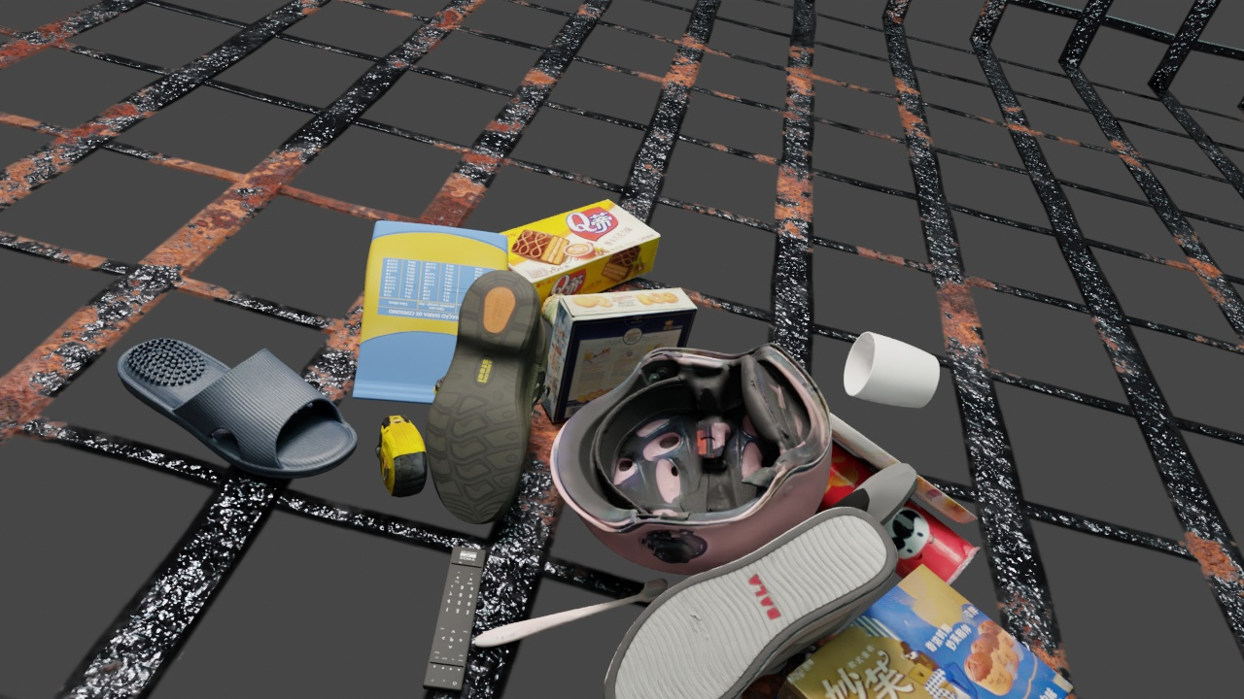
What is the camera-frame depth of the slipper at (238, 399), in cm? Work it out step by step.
Opposite edges: (151, 339), (333, 468)
Physical size parallel to the image plane ≈ 21.5 cm
Size in pixels = √((333 − 151)² + (468 − 339)²) = 223 px
Focal length ≈ 890 px
Depth = focal length × physical size ÷ size in pixels = 890 × 21.5 ÷ 223 = 85.8 cm
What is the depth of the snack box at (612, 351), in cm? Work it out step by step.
Opposite edges: (539, 402), (695, 305)
Physical size parallel to the image plane ≈ 19.8 cm
Size in pixels = √((695 − 539)² + (402 − 305)²) = 184 px
Depth = focal length × physical size ÷ size in pixels = 890 × 19.8 ÷ 184 = 95.8 cm
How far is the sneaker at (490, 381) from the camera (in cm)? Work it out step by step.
Opposite edges: (498, 270), (465, 522)
Physical size parallel to the image plane ≈ 25.1 cm
Size in pixels = √((498 − 465)² + (522 − 270)²) = 254 px
Depth = focal length × physical size ÷ size in pixels = 890 × 25.1 ÷ 254 = 87.9 cm
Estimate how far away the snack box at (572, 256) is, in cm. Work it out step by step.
Opposite edges: (511, 270), (650, 227)
Physical size parallel to the image plane ≈ 19.2 cm
Size in pixels = √((650 − 511)² + (270 − 227)²) = 145 px
Depth = focal length × physical size ÷ size in pixels = 890 × 19.2 ÷ 145 = 117.8 cm
